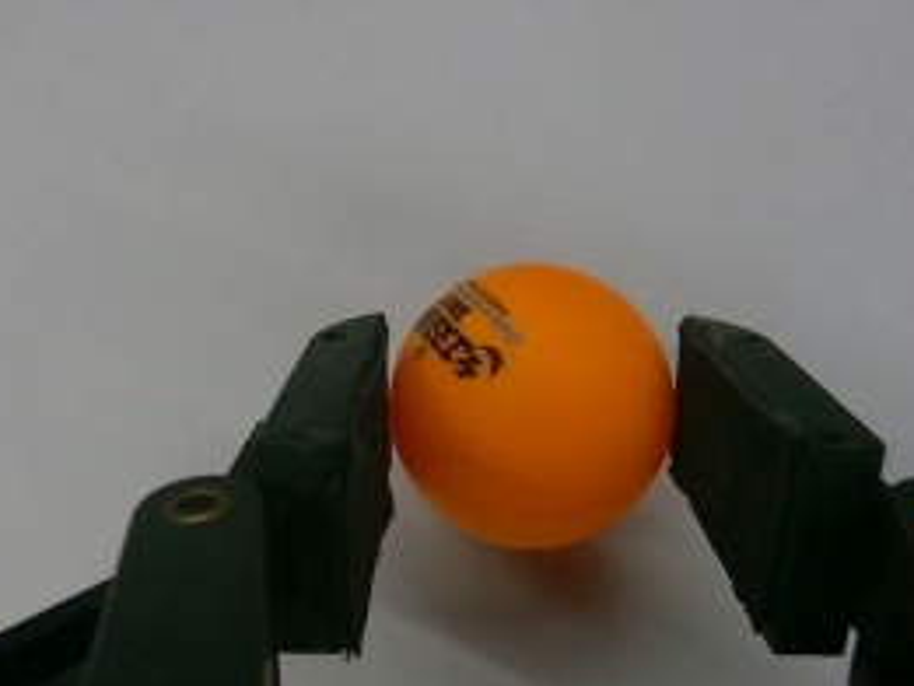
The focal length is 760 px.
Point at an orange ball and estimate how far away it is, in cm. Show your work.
Pixel: (530, 386)
Edge pixels: (431, 307), (629, 505)
Size in the image = √((629 - 431)² + (505 - 307)²) = 280 px
Actual size ≈ 3.2 cm
Depth = focal length × actual size / size in the image = 760 × 3.2 / 280 = 8.7 cm
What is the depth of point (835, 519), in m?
0.071
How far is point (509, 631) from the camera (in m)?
0.120
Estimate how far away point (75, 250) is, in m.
0.149
